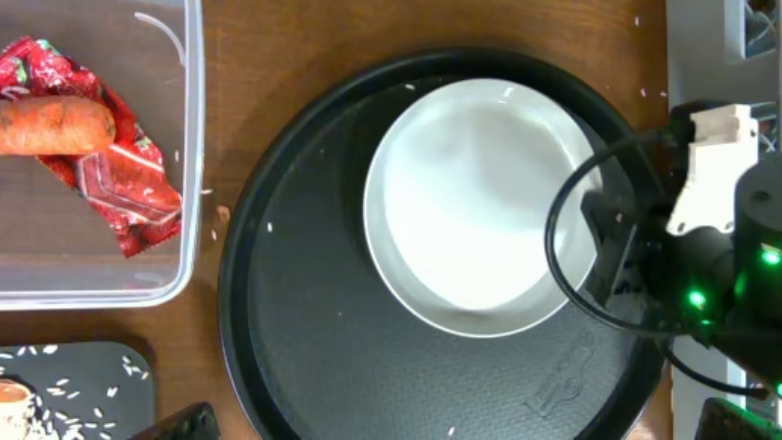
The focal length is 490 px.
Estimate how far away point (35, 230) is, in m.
0.287
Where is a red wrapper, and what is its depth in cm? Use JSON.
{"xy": [117, 177], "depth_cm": 29.2}
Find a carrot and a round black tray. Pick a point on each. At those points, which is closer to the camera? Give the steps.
Carrot: at (59, 124), depth: about 26.5 cm
Round black tray: at (433, 427), depth: about 37.8 cm
Compare the depths: 26.5 < 37.8
Answer: carrot
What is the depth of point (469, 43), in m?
0.370
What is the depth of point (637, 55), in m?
0.419
